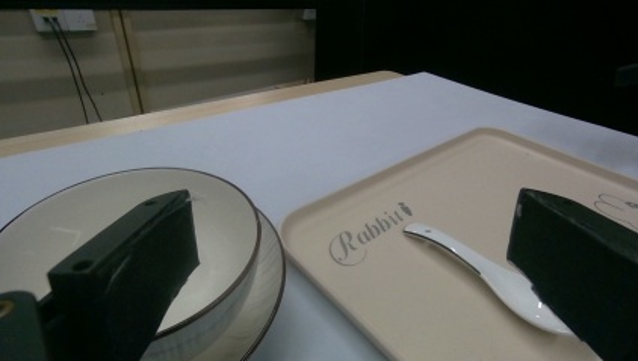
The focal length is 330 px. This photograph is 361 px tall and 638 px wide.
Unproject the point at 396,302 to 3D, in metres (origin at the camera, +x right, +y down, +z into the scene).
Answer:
(0.052, 0.082, 0.218)

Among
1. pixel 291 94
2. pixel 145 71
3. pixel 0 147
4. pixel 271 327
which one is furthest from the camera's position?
pixel 145 71

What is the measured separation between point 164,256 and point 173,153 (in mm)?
308

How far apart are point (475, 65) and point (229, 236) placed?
3.994 feet

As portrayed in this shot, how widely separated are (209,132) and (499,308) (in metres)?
0.35

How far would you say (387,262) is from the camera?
248 millimetres

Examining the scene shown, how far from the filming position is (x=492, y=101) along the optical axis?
0.60 metres

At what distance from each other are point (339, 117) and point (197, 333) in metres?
0.38

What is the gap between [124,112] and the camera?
132.4 centimetres

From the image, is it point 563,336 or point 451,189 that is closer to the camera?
point 563,336

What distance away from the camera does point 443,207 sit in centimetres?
31.1

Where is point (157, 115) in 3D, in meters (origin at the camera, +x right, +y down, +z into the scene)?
(-0.237, -0.096, 0.482)

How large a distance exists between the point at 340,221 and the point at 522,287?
14.0cm

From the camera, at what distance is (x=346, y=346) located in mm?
193

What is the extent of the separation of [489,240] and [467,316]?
0.09m

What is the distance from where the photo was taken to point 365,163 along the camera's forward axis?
1.223ft

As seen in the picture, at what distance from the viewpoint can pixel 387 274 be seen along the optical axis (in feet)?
0.78

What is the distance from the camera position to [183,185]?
0.20m

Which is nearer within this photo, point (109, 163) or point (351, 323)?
point (351, 323)

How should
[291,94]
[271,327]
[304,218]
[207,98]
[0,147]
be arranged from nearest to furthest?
[271,327], [304,218], [0,147], [291,94], [207,98]

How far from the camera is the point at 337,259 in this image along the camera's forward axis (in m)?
0.25

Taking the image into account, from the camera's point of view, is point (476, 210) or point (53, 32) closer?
point (476, 210)

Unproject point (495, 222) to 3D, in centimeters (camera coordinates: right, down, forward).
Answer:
(16.1, 3.9, 29.9)
